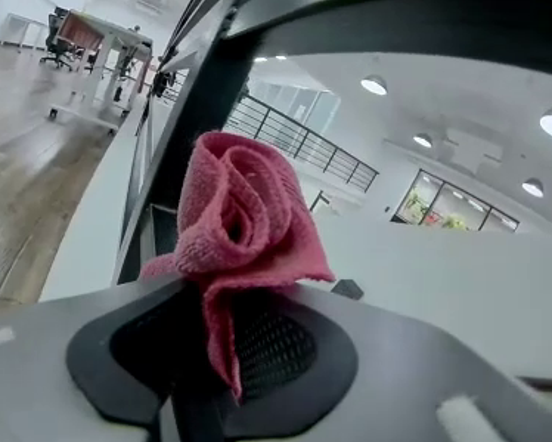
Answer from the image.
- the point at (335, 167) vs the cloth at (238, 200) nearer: the cloth at (238, 200)
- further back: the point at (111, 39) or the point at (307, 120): the point at (307, 120)
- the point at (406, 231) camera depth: 4.1 feet
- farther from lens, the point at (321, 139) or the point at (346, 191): the point at (346, 191)
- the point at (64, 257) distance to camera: 1.2 feet
